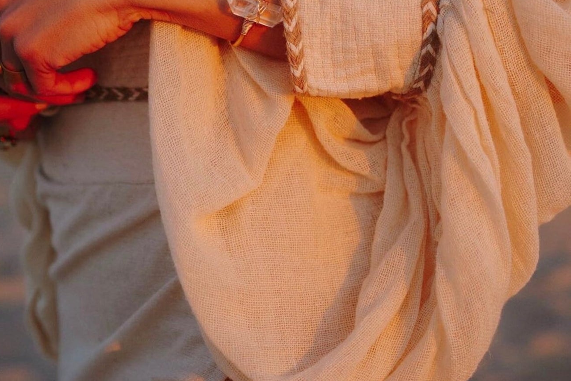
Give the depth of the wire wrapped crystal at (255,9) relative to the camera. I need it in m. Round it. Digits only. 0.61
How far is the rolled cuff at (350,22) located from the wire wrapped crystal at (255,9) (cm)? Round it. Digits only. 5
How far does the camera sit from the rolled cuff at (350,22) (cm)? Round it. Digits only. 61
